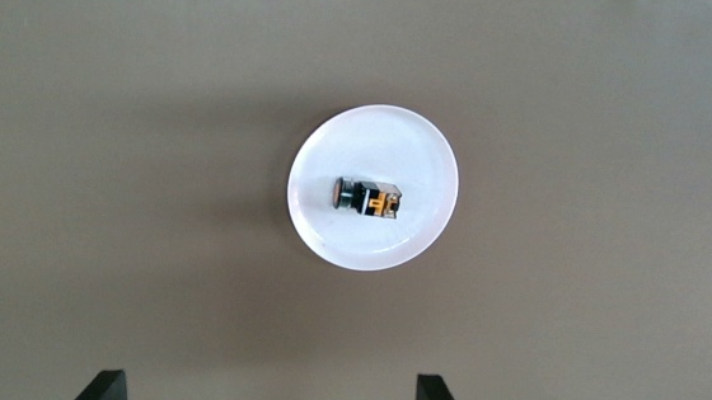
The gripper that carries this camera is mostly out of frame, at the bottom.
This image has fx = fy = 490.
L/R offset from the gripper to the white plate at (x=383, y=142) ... Right 9.4 cm.
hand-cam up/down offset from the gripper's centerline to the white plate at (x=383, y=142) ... Up 8.6 cm.
